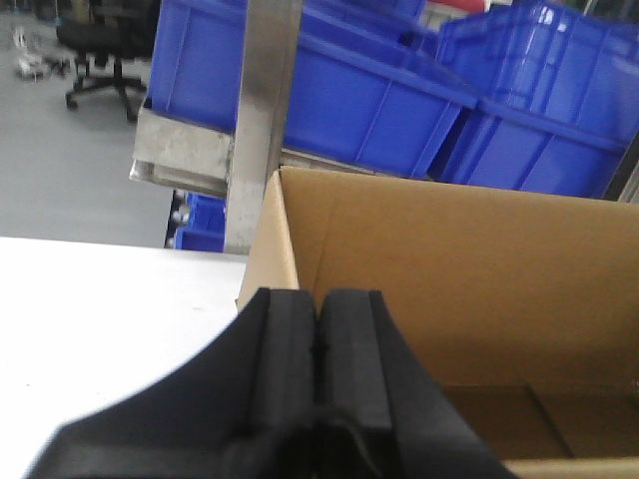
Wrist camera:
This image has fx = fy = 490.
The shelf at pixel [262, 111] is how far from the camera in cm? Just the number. 59.8
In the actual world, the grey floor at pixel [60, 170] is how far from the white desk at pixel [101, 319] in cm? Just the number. 217.1
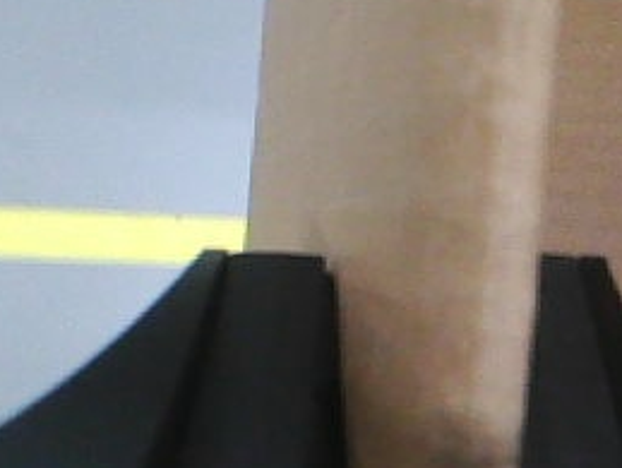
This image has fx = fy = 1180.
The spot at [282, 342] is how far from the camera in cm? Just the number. 9.8
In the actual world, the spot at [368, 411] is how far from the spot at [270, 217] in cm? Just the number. 7.5
